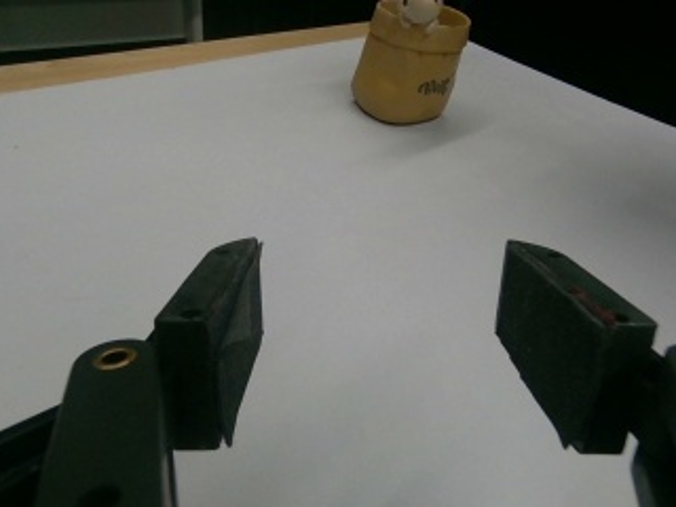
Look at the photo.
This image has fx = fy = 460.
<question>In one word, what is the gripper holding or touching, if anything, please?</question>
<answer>Nothing</answer>
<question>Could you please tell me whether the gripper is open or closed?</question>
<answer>It is open.</answer>
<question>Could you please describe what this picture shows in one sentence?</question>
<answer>Two dark gripper jaws reach over a white tabletop, with a tan pot-like container holding a small pale figure standing near the far edge.</answer>
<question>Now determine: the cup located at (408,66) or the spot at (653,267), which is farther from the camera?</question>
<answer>the cup located at (408,66)</answer>
